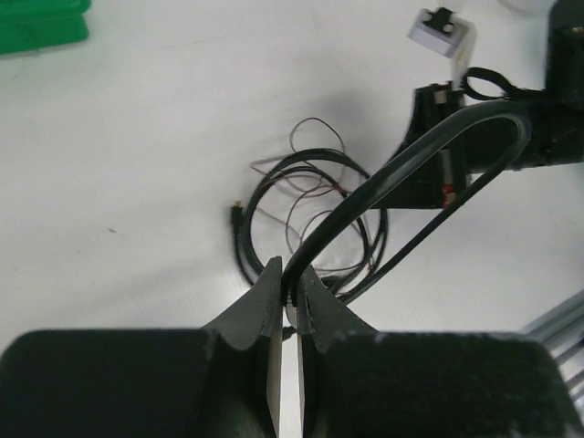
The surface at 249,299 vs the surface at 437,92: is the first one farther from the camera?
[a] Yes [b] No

b

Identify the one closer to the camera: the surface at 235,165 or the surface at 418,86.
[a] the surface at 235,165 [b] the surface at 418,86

a

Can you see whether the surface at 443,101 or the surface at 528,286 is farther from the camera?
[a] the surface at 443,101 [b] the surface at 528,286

b

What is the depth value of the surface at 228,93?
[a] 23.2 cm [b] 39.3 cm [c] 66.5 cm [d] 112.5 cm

b

